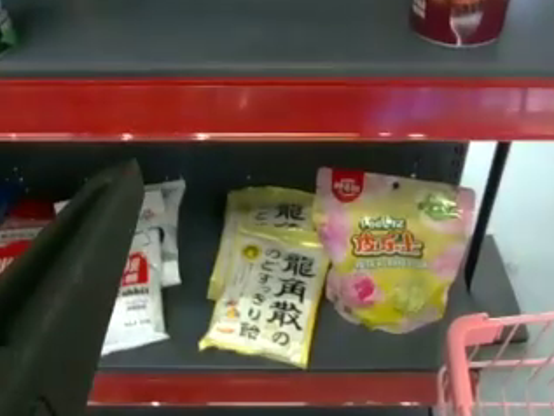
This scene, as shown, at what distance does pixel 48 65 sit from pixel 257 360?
431 millimetres

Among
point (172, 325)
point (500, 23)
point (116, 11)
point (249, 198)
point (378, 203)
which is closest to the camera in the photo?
point (500, 23)

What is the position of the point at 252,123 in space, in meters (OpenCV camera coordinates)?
(-0.015, -0.056, 0.389)

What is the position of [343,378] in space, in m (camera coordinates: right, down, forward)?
(0.080, 0.202, 0.682)

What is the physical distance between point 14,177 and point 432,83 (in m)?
0.722

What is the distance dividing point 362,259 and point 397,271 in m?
0.042

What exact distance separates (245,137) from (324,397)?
0.412 m

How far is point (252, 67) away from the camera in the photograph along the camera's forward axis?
37.9 centimetres

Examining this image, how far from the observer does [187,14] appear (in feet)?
1.431

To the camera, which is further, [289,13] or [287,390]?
[287,390]

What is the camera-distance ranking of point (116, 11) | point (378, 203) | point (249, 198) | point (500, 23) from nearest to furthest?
point (500, 23) → point (116, 11) → point (378, 203) → point (249, 198)

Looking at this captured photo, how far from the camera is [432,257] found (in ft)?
2.065

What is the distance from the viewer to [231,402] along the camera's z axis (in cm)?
70.0

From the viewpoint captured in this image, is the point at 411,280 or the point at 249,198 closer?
the point at 411,280

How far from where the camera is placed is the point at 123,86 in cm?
38.3

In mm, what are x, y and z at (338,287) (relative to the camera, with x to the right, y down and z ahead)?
(76, 97, 697)

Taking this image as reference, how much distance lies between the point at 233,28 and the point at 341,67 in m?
0.093

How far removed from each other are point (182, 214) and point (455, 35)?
563mm

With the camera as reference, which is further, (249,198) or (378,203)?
(249,198)

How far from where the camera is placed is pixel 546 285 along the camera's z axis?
139.9cm

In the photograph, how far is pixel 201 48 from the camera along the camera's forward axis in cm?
39.8

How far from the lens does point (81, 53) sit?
1.308ft

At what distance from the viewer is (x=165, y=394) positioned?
707mm
